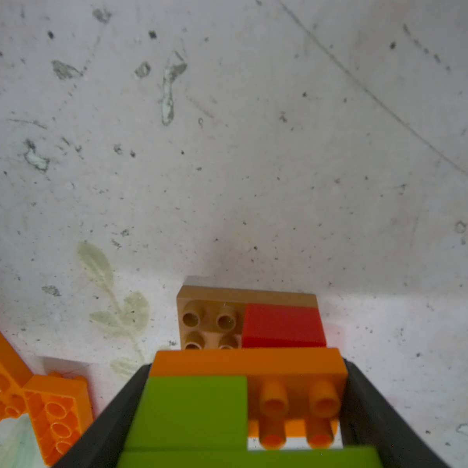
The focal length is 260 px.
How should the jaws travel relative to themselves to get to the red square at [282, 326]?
1.5 centimeters right, then 0.8 centimeters up, then 1.5 centimeters forward.
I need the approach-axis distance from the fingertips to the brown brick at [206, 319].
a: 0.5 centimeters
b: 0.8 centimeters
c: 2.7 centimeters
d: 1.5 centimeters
c: 2.7 centimeters
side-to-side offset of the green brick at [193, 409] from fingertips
1.5 centimeters left.
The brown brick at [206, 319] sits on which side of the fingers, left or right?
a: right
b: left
b: left
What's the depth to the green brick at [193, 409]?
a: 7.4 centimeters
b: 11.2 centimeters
a: 7.4 centimeters
